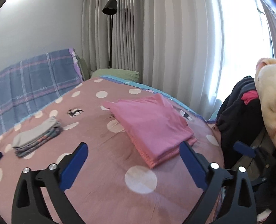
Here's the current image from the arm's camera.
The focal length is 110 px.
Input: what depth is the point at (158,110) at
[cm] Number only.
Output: 40.4
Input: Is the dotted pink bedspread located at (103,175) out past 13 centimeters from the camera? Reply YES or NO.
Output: YES
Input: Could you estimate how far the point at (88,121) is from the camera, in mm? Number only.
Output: 387
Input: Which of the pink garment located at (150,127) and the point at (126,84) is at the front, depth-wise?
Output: pink garment located at (150,127)
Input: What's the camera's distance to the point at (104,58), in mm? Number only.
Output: 1145
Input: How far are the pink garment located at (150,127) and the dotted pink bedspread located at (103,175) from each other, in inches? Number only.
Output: 7.1
